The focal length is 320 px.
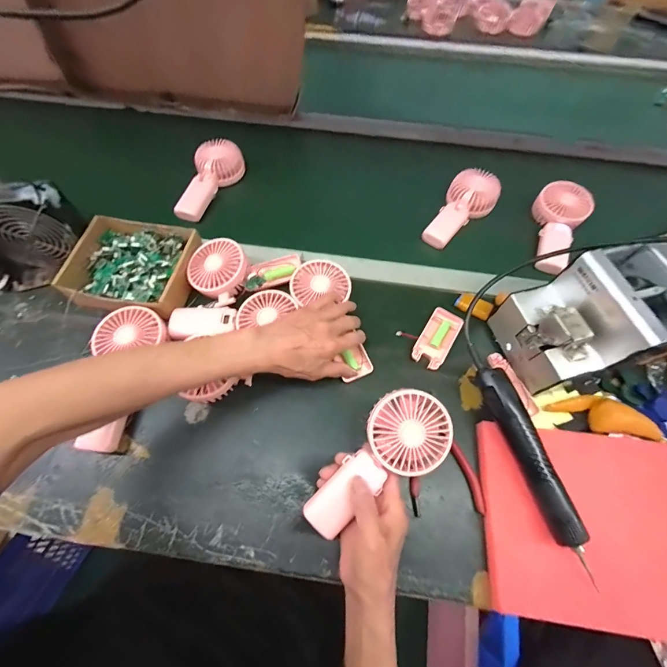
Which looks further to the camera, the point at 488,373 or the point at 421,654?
the point at 421,654

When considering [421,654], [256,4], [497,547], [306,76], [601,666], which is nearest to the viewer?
[497,547]

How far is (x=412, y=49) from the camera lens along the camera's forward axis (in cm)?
77.8

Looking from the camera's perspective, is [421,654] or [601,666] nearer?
[601,666]

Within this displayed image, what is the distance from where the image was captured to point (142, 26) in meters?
0.662

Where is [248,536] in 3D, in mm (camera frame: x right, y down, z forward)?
(-96, 230, 367)

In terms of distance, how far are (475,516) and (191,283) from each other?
1.583 ft

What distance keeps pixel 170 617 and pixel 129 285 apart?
1.378ft

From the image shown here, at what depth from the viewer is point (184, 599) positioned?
376 mm

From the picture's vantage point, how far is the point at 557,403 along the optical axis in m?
0.427

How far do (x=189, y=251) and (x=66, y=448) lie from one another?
0.300 meters

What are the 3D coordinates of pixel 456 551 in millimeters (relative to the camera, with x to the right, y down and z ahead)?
(142, 250, 371)

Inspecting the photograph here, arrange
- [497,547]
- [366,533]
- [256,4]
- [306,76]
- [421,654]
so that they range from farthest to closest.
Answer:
[421,654] > [306,76] > [256,4] > [497,547] > [366,533]

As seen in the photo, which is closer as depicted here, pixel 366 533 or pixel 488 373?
pixel 366 533

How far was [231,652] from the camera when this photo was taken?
36.5 cm

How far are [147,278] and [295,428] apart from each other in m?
0.309

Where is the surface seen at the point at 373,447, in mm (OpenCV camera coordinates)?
(43, 121, 343)

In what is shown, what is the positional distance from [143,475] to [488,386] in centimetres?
43.5

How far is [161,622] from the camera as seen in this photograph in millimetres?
361

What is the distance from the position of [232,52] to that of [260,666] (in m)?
1.037

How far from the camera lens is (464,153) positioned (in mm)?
723

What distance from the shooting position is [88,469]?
0.389 m

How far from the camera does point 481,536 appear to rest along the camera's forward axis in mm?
374
